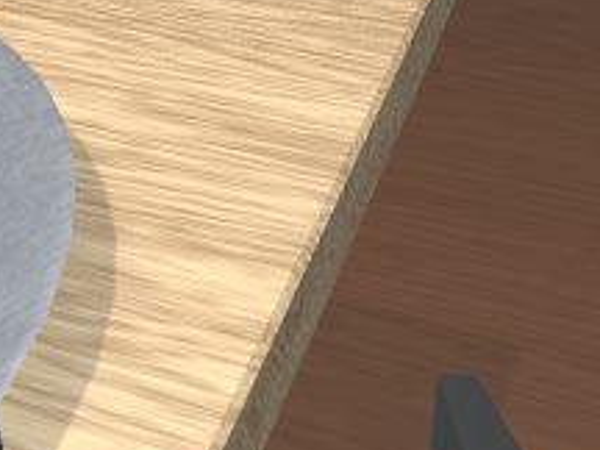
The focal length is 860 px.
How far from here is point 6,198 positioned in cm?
18.2

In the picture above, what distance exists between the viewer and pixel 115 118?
0.226 metres

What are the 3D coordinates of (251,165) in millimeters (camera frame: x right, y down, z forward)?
(-12, -14, 211)

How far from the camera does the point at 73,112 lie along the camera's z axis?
22.8 cm

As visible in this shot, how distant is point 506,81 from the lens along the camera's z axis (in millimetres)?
1491

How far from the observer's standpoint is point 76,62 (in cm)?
24.4

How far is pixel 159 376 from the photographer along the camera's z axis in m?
0.168

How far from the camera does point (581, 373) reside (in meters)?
1.070

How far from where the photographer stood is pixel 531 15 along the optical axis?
162.5cm

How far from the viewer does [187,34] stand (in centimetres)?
25.1
